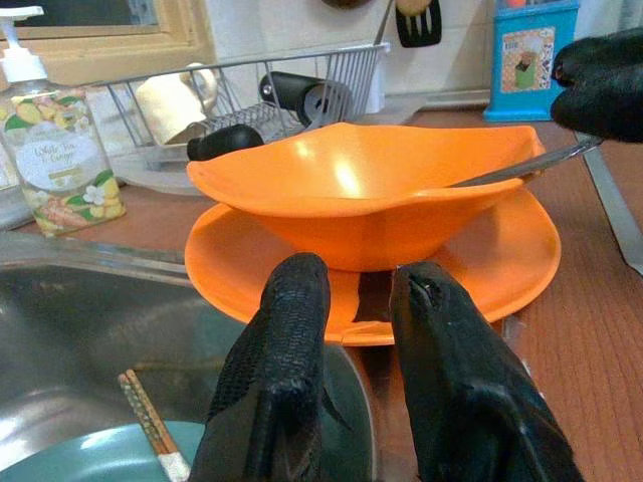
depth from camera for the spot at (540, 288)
The spot at (540, 288) appears at a camera distance of 17.8 cm.

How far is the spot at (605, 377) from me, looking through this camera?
From where the picture was taken, the spot at (605, 377) is about 16.1 cm away.

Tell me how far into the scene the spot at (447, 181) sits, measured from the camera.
The distance from the camera to the spot at (447, 181) is 27.6 cm.

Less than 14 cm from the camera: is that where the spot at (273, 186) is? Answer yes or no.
No

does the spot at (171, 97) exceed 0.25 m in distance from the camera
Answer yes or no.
Yes

